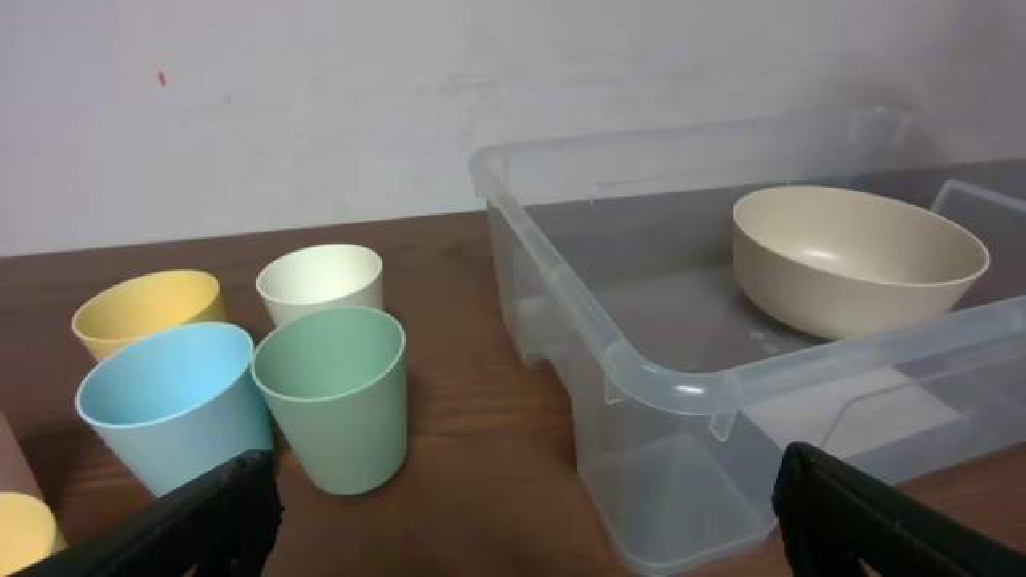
Q1. Work out which of the white cup at (326, 278) and the pale green cup at (329, 359) is closer to the camera.
A1. In this photo, of the white cup at (326, 278) and the pale green cup at (329, 359), the one closer to the camera is the pale green cup.

Q2. Please give distance of the white cup at (326, 278) from the yellow cup at (165, 298).
A2. In the real scene, the white cup at (326, 278) and the yellow cup at (165, 298) are separated by 10.0 centimetres, point to point.

Q3. Can u tell how long the pale green cup at (329, 359) is
A3. End to end, the pale green cup at (329, 359) spans about 10.1 centimetres.

Q4. What gripper opening do I need for the pale green cup at (329, 359)?
A4. The span of the pale green cup at (329, 359) from edge to edge is 6.9 centimetres.

Q5. Tell me the distance between the pale green cup at (329, 359) and the container at (702, 385).
A5. A string stretched from the pale green cup at (329, 359) to the container at (702, 385) would measure 22.3 centimetres.

